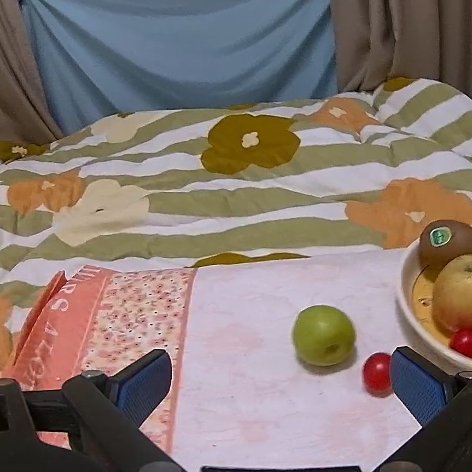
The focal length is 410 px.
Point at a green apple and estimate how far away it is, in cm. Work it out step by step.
Position in the image: (325, 335)
Opposite edges: (292, 335), (355, 335)
Span in pixels = 355 − 292 = 63 px
Physical span ≈ 5.3 cm
Depth = focal length × physical span / span in pixels = 410 × 5.3 / 63 = 34.5 cm
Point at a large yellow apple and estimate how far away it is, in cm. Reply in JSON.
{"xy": [471, 293], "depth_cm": 32.1}
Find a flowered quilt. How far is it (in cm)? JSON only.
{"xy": [355, 172], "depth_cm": 89.4}
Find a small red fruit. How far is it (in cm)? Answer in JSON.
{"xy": [467, 342], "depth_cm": 31.5}
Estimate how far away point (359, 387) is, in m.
0.332
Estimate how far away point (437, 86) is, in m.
1.100
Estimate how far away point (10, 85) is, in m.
1.151
